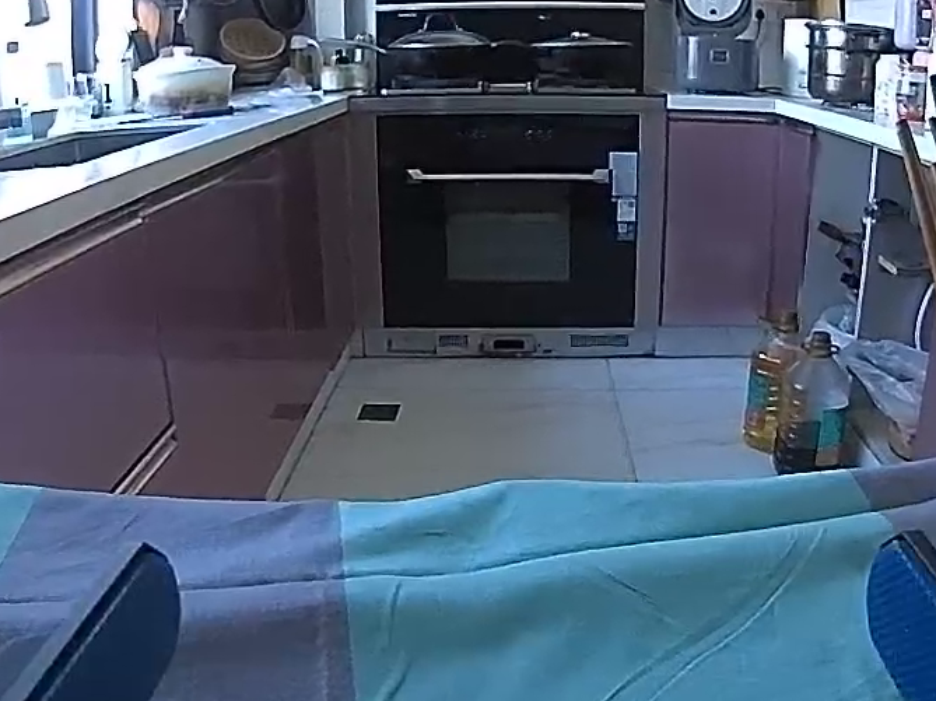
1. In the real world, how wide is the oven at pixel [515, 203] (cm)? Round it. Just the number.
80
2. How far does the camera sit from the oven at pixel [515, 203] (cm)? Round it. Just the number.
243
